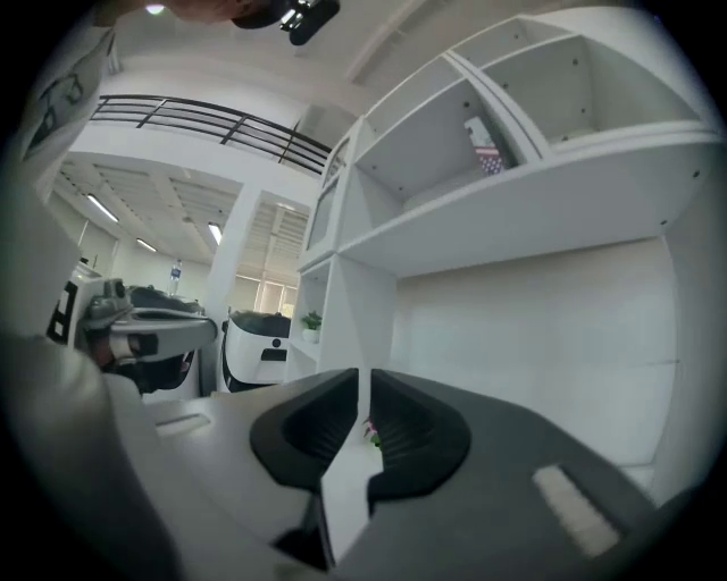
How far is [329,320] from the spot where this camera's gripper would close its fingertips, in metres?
0.283

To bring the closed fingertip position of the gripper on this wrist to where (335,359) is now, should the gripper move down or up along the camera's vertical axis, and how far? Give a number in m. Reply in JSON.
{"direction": "down", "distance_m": 0.112}

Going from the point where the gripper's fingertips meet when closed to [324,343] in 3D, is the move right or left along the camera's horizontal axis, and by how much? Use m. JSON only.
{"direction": "left", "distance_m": 0.083}

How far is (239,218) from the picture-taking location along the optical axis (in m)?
1.441

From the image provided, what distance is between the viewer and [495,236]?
0.792 feet

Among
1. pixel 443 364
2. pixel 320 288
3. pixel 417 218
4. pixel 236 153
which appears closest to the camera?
pixel 417 218

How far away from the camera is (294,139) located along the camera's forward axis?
2.021 meters

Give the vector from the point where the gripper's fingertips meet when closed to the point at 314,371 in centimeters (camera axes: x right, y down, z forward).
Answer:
(-18.5, 26.3, 49.1)

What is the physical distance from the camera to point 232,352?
834mm

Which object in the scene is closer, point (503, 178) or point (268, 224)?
point (503, 178)

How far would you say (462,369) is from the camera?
0.366m

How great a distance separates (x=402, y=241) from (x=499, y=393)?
38.9 centimetres

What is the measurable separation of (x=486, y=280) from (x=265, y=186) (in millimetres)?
2167

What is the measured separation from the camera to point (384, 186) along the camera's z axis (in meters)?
0.546

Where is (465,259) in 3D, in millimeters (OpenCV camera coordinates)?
(220, -64, 344)

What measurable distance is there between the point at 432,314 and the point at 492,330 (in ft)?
0.554

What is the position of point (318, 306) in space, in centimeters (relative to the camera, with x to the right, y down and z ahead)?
(-17.7, 7.2, 64.1)

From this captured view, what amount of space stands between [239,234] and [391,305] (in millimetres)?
1729

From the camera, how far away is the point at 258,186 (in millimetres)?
1544

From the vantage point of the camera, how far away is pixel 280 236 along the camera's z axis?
9.376ft

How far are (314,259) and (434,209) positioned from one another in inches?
14.57

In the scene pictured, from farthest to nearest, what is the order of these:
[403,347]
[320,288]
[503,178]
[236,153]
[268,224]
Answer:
[268,224]
[236,153]
[320,288]
[403,347]
[503,178]

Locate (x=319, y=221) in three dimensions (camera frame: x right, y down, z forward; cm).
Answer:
(-16.1, -23.6, 57.7)

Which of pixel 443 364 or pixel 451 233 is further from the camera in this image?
pixel 443 364

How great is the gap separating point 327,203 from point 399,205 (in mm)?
259

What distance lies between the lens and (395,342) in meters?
0.554

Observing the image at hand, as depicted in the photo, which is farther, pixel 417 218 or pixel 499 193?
pixel 417 218
